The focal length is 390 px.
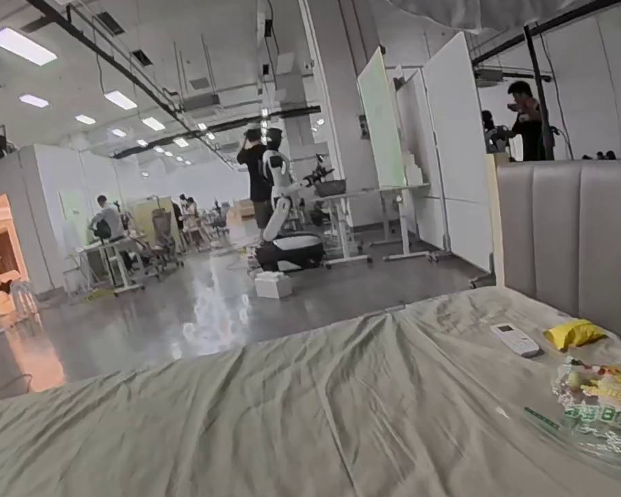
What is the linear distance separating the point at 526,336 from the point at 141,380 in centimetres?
89.0

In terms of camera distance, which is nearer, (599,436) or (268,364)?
(599,436)

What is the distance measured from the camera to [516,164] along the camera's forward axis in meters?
0.942

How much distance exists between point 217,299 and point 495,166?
3086 mm

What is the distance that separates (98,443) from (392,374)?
1.915ft

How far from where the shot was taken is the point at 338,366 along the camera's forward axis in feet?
2.495

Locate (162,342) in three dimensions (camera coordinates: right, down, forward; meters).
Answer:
(-1.132, 0.682, 2.754)

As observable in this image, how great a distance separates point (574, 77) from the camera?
6.134 metres

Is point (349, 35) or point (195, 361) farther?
point (349, 35)

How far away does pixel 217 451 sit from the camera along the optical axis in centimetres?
53.4

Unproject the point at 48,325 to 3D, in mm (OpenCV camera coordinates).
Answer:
(-3460, 850, 4294)

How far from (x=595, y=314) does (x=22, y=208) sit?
791.2 centimetres

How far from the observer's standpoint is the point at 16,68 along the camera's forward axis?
518.1 centimetres

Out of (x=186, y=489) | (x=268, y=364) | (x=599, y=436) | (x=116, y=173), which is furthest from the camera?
(x=116, y=173)

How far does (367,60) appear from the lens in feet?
19.151

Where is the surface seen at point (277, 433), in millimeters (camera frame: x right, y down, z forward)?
(-52, 290, 564)

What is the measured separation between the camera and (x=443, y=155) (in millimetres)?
3270

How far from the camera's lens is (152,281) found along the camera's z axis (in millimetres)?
5451

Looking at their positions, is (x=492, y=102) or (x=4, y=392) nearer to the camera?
(x=4, y=392)

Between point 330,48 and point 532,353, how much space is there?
608.6cm

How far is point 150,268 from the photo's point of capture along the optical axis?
19.266ft

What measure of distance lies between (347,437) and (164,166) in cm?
741.2

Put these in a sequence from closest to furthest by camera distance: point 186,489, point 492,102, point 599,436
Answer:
point 599,436
point 186,489
point 492,102
